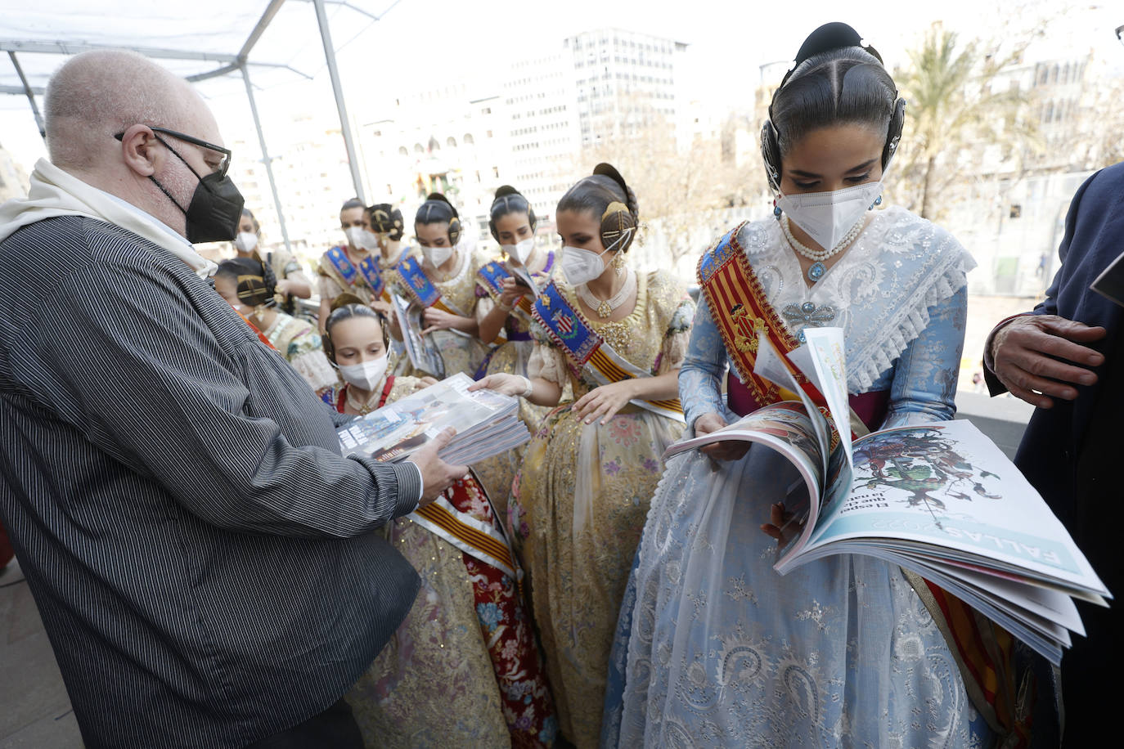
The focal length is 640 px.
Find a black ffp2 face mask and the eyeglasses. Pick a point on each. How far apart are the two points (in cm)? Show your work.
Black ffp2 face mask: at (209, 206), depth: about 80.9 cm
Eyeglasses: at (195, 143), depth: about 78.0 cm
Gap in the image plane: about 6.9 cm
Depth gap = 80.9 - 78.0 = 2.9 cm
Distance = sqrt(gap in the image plane^2 + depth gap^2) = sqrt(6.9^2 + 2.9^2) = 7.5 cm
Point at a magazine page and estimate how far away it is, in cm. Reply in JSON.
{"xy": [953, 504], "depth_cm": 55.4}
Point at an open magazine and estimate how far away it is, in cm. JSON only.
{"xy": [917, 503], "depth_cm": 55.8}
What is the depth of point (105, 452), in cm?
67.4
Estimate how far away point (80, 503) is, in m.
0.680
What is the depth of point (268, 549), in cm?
75.0
